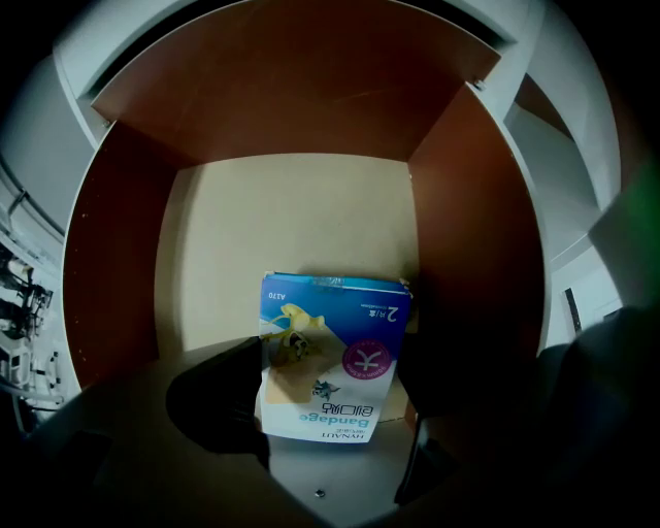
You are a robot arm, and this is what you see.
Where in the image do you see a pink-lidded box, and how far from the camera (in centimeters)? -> I don't see any pink-lidded box in this image.
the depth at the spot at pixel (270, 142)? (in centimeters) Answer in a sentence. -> The depth is 12.0 centimetres.
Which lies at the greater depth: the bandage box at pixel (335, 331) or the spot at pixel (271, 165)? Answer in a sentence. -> The spot at pixel (271, 165) is further away.
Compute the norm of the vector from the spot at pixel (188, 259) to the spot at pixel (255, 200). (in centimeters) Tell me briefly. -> 9.3 centimetres or so.
